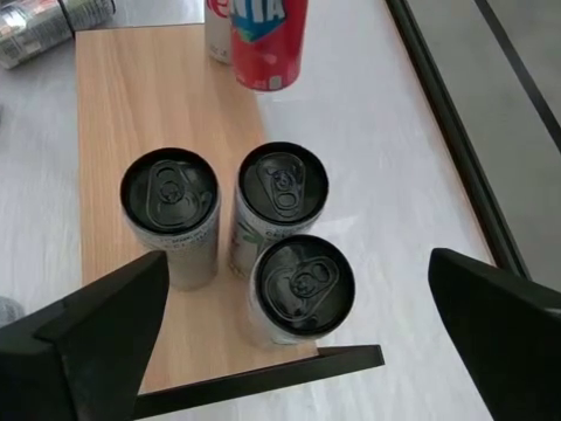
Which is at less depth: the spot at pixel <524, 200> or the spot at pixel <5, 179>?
The spot at pixel <5, 179> is closer to the camera.
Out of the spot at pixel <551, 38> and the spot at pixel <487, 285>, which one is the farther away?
I think the spot at pixel <551, 38>.
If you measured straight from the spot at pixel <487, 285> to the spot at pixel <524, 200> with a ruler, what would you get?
roughly 177.9 centimetres
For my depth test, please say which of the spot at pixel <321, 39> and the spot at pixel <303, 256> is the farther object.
That would be the spot at pixel <321, 39>.
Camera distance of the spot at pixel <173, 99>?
The spot at pixel <173, 99> sits about 41.6 centimetres away.
